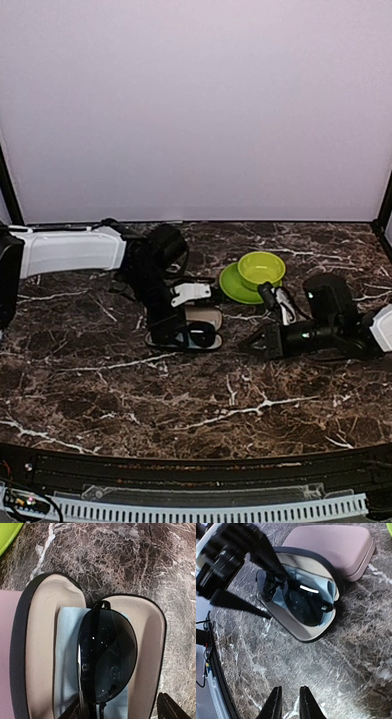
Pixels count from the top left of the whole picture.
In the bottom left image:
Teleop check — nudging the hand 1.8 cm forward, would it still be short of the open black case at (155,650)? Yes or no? Yes.
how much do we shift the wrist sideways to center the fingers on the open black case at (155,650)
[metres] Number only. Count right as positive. 0.026
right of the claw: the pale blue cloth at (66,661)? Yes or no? No.
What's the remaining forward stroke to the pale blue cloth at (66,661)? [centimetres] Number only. 0.5
